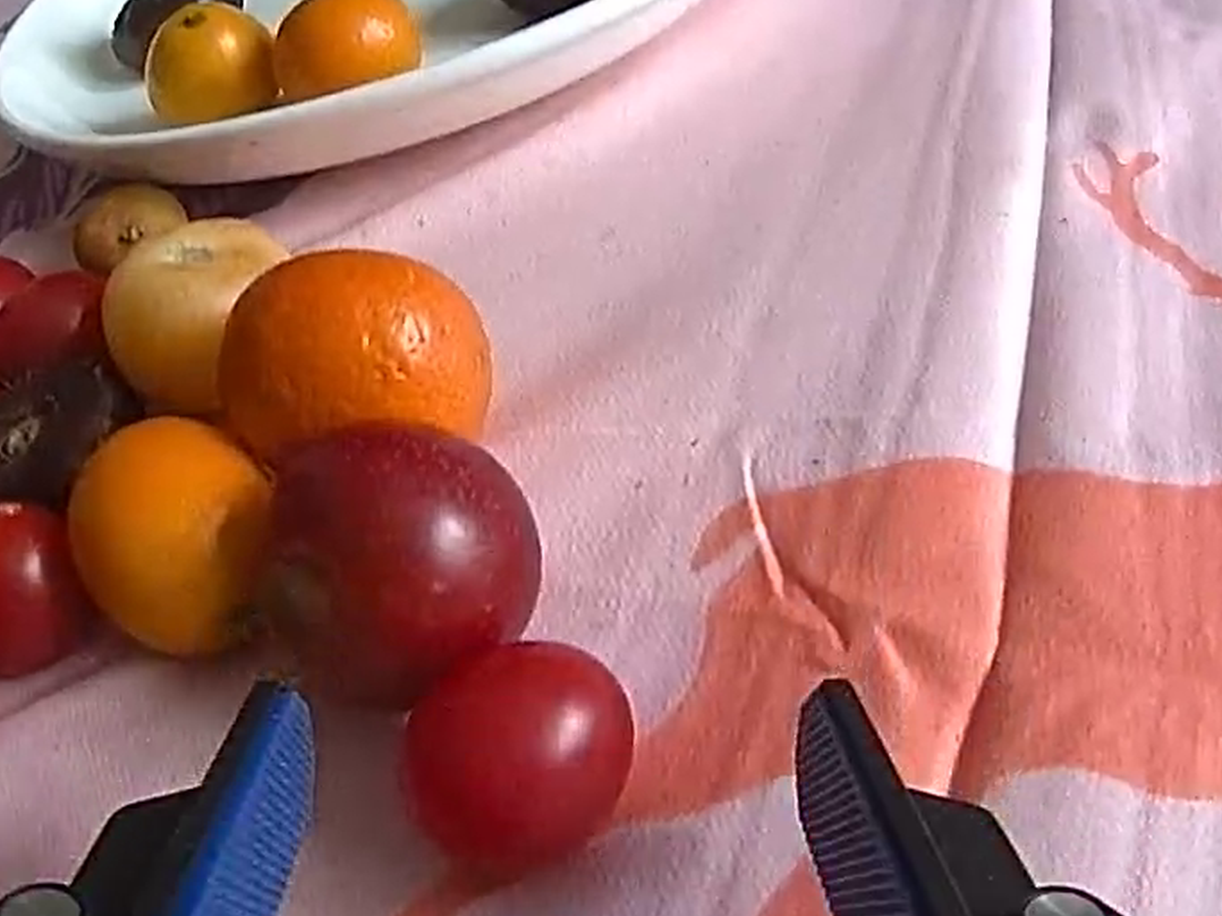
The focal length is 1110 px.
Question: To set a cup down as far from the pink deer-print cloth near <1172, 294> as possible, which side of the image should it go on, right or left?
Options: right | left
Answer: left

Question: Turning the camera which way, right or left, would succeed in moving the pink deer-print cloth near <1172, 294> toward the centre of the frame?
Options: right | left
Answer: right

